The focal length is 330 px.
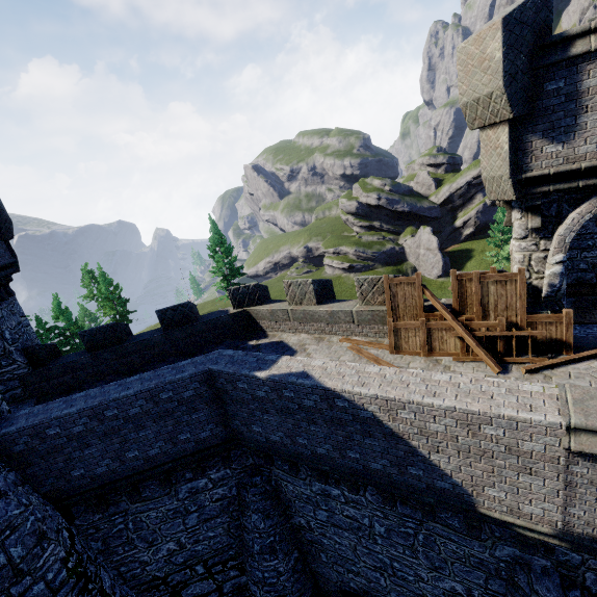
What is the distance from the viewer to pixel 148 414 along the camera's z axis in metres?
9.73

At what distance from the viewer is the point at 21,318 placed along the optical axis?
14381 millimetres

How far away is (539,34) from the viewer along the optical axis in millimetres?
6504

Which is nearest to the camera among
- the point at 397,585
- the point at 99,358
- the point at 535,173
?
the point at 535,173

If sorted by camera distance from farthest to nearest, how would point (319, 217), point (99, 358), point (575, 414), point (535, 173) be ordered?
point (319, 217) > point (99, 358) > point (535, 173) > point (575, 414)

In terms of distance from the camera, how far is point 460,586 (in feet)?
27.8

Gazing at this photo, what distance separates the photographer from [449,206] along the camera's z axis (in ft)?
199

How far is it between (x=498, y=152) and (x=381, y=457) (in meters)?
7.51

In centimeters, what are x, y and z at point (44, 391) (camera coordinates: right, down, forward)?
(-959, 353, 1295)

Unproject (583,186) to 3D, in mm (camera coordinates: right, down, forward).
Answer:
(6227, -2433, 7028)

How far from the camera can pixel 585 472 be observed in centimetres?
519

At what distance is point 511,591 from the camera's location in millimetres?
7391

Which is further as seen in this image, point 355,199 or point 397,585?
point 355,199

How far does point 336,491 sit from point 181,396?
17.4 ft

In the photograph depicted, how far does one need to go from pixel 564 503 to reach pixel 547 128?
7.35 metres

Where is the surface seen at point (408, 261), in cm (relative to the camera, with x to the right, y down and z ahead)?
(2030, -677, 6058)

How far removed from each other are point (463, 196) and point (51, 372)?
209 feet

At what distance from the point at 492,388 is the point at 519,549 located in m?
3.82

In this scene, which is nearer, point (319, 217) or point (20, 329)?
point (20, 329)

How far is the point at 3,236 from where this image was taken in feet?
46.6

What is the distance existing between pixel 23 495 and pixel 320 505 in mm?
7877

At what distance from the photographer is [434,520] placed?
7792mm

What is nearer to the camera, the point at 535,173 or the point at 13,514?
the point at 535,173
